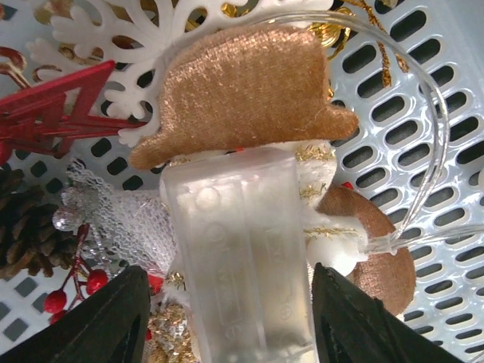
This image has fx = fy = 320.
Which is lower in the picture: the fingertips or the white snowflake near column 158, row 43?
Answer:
the fingertips
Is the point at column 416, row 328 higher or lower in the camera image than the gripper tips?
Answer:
lower
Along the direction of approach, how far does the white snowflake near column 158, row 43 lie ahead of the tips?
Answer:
roughly 1.7 cm
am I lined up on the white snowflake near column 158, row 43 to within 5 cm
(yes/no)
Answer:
no
